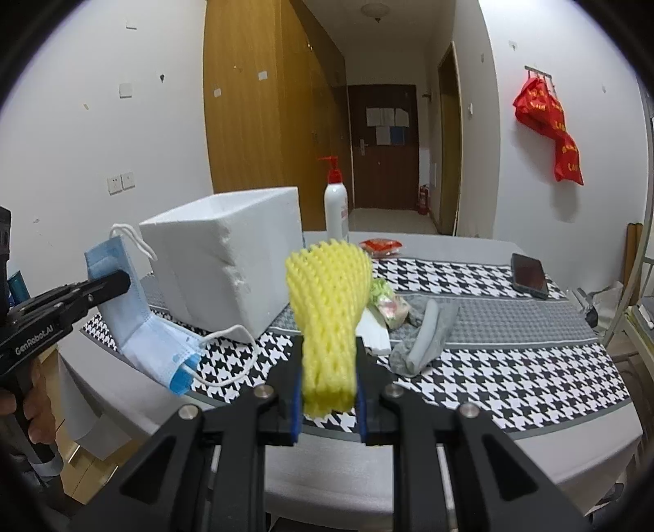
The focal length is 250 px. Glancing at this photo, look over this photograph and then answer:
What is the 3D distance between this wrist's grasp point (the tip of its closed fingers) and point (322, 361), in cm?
3.8

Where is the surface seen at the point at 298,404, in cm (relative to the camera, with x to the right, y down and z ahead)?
(-1.0, 4.2, 7.7)

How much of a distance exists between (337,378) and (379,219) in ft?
11.469

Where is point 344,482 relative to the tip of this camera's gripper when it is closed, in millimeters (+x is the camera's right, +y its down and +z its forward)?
(12, 121, 17)

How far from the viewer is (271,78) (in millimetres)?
1151

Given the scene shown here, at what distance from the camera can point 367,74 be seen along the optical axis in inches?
112.49

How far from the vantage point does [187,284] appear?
0.923 feet

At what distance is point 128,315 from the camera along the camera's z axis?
0.153 metres

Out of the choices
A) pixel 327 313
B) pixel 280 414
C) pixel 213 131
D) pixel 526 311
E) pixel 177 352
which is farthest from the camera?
pixel 213 131

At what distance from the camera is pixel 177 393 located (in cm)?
13.5

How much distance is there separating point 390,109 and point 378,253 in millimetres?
3692

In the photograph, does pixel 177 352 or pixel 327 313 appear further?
pixel 177 352

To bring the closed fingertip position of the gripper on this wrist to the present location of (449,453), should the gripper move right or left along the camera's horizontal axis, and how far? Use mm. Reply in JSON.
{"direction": "right", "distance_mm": 39}

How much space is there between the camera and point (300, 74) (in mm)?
1441

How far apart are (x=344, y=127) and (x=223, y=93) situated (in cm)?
218.8

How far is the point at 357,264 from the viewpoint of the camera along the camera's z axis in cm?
14.5

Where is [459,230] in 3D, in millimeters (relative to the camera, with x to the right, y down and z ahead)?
(1134, -411, 1916)

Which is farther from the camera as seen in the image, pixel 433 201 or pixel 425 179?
pixel 425 179

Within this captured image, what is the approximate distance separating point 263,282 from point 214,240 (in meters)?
0.089

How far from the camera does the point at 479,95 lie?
1.065 m

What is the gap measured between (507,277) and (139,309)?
21.59 inches

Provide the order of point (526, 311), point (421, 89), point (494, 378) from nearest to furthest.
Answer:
point (494, 378) < point (526, 311) < point (421, 89)

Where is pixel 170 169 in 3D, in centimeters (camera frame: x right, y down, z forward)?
(-94.4, -65.6, 118.6)

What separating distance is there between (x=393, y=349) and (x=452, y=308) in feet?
0.347

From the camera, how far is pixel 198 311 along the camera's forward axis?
0.300 m

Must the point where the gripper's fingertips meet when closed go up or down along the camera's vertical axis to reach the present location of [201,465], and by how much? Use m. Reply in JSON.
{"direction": "down", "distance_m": 0.020}

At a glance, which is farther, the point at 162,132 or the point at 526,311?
the point at 162,132
